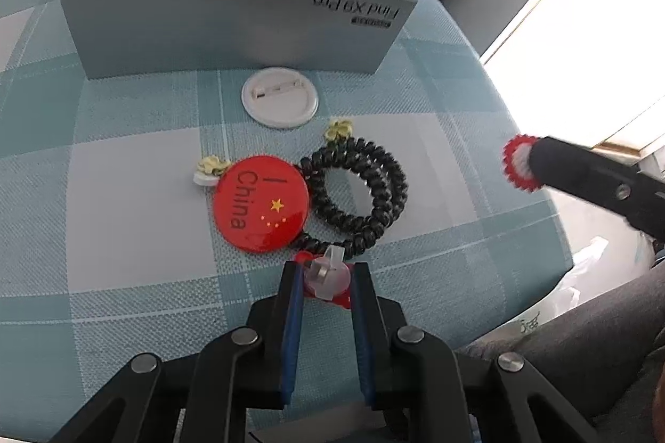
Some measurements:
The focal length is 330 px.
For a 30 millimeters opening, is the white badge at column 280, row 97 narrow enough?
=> No.
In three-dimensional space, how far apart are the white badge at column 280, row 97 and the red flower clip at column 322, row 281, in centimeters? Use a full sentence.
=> The segment joining the white badge at column 280, row 97 and the red flower clip at column 322, row 281 has a length of 10.2 centimeters.
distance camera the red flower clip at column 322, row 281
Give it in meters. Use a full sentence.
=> Relative to the camera, the red flower clip at column 322, row 281 sits at a depth of 0.118 meters.
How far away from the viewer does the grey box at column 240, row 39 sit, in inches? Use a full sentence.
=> The range from the camera to the grey box at column 240, row 39 is 6.0 inches.
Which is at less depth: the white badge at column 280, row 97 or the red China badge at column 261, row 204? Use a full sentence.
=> Between the white badge at column 280, row 97 and the red China badge at column 261, row 204, the one that comes first in depth is the red China badge.
